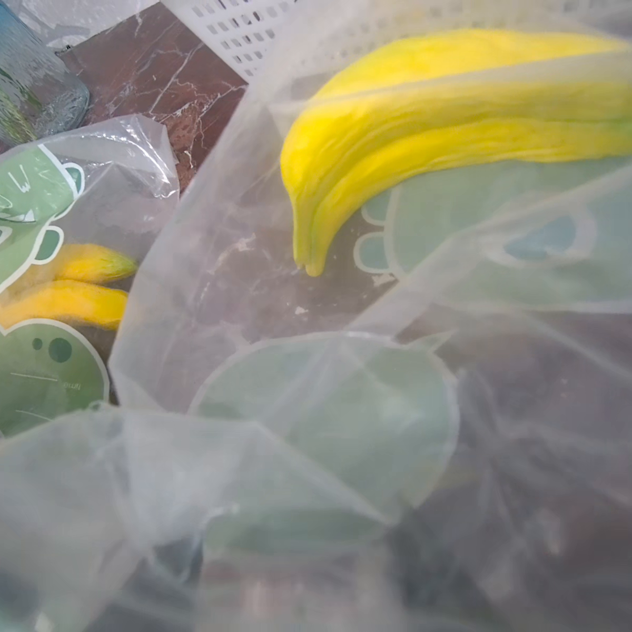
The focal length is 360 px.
### Quick one: in the hand's frame, is the white basket near (235, 25) up or down from the tool line, and how far? (in cm) Tell me briefly.
Estimate: 14.6 cm up.

### Quick one: in the hand's frame, is the banana near (358, 117) up or down from the tool line, and how far? (in cm) Tell me briefly.
Estimate: 9.2 cm up.

### my fingertips and the bag near (614, 422): how far apart? (in cm) Answer in a sentence.
I'd put it at 12.2 cm.

### Should the hand be moved left or right to match up with the white basket near (235, 25)? Answer in a sentence.
The answer is left.

